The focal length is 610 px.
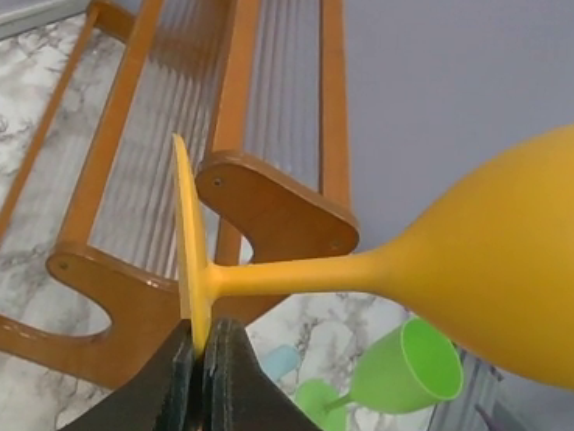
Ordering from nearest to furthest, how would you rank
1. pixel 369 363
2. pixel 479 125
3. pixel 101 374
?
pixel 101 374, pixel 369 363, pixel 479 125

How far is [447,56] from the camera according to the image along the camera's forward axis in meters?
0.752

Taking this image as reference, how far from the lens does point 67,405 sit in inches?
20.06

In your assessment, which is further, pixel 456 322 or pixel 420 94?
pixel 420 94

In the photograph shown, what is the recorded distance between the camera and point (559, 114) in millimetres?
731

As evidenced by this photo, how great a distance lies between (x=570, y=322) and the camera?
14.6cm

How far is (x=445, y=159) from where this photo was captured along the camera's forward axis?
2.656ft

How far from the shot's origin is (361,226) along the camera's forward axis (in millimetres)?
902

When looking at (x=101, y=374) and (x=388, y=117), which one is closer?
(x=101, y=374)

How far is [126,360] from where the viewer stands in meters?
0.497

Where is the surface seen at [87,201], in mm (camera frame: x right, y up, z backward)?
(-147, 10, -442)

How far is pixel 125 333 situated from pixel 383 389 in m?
0.267

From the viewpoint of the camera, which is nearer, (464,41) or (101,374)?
(101,374)

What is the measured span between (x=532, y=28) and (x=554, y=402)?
54.1 centimetres

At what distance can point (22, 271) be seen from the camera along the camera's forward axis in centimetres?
55.1

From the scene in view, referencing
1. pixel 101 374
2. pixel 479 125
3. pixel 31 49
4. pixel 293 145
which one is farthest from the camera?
pixel 479 125

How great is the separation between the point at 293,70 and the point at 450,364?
33.3cm

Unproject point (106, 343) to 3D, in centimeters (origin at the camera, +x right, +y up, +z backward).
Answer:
(-14.7, -10.4, -48.0)

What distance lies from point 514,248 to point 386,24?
660 millimetres

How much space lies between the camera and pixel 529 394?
928mm

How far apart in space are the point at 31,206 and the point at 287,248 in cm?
33.4

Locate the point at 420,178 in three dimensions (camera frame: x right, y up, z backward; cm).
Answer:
(17.6, 4.8, -83.4)

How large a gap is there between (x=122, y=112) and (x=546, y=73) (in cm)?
48.0
